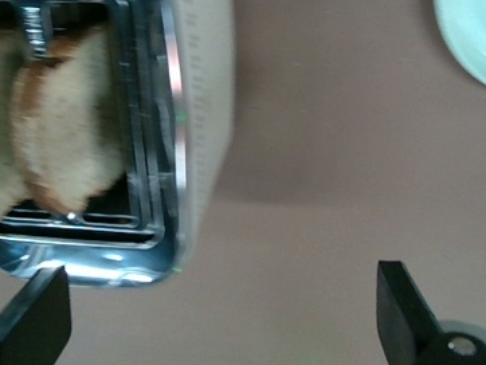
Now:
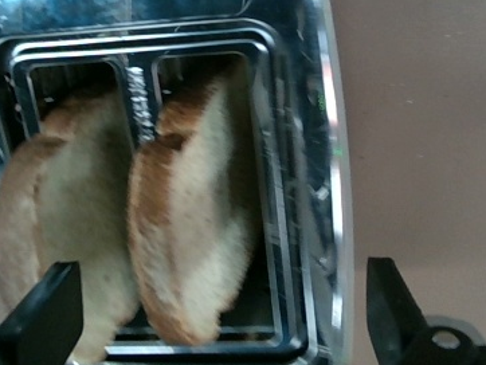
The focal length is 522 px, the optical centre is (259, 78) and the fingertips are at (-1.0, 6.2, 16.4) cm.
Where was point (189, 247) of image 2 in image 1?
[60, 139]
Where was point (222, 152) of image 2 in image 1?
[101, 78]
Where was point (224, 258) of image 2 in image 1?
[98, 158]
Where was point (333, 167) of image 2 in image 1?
[173, 95]
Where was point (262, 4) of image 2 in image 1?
out of view
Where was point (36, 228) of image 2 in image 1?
out of view
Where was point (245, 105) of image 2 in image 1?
[115, 44]
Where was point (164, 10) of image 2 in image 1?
out of view
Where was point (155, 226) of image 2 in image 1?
[27, 117]
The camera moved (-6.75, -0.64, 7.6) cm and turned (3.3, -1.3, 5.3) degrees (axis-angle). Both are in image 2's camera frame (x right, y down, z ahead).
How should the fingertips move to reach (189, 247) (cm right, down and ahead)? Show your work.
Match in image 1: (60, 139)
Lens distortion: small
Corrected for the turn = (60, 139) rotated by (-3.3, 1.3, -5.3) degrees = (79, 187)
Disparity in x = 79 - 189 = -110 px
Pixels from centre = 79 - 259 = -180 px
Depth = (focal length * move right - pixels from centre * move ahead) / disparity = (522 * (-6.75) - (-180) * 7.6) / (-110) = (-3523.5 - (-1368)) / (-110) = -2155.5 / (-110) = 19.6 cm
Right of the camera = (x - centre x) * depth / focal length = (189 - 259) * 19.6 / 522 = -2.6 cm
Down from the camera = (y - centre y) * depth / focal length = (247 - 78) * 19.6 / 522 = 6.3 cm
Offset = (right, down, depth) - fingertips = (-2.6, 6.3, 19.6) - (-1.0, 6.2, 16.4) = (-1.6, 0.1, 3.2) cm
Between the fingers? no
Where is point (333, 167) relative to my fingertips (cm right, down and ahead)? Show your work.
Match in image 1: (173, 95)
Lens distortion: small
Corrected for the turn = (173, 95) rotated by (-3.3, 1.3, -5.3) degrees = (188, 132)
Disparity in x = 188 - 333 = -145 px
Pixels from centre = 188 - 259 = -71 px
Depth = (focal length * move right - pixels from centre * move ahead) / disparity = (522 * (-6.75) - (-71) * 7.6) / (-145) = (-3523.5 - (-539.6)) / (-145) = -2983.9 / (-145) = 20.6 cm
Right of the camera = (x - centre x) * depth / focal length = (333 - 259) * 20.6 / 522 = 2.9 cm
Down from the camera = (y - centre y) * depth / focal length = (167 - 78) * 20.6 / 522 = 3.5 cm
Offset = (right, down, depth) - fingertips = (2.9, 3.5, 20.6) - (-1.0, 6.2, 16.4) = (3.9, -2.7, 4.2) cm
Between the fingers? no
